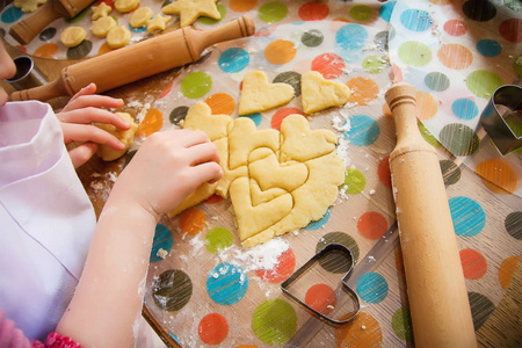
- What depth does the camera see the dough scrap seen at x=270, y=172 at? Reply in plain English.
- That's 18.2 in.
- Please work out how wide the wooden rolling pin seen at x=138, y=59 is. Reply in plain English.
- Probably around 1.4 in.
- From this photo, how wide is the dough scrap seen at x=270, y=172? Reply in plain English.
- The dough scrap seen at x=270, y=172: about 6.1 in.
